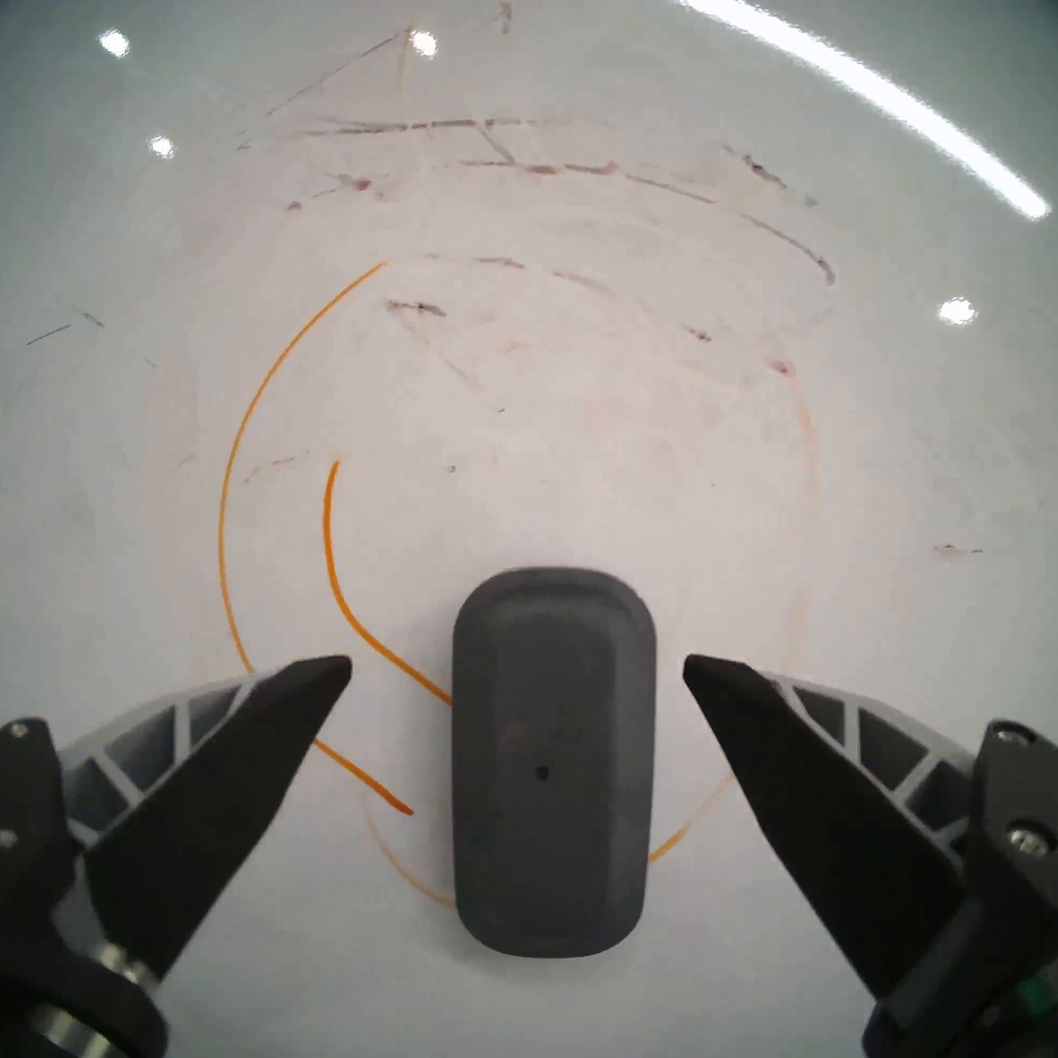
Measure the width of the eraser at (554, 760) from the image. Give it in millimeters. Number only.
60

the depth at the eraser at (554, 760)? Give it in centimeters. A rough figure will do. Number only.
14

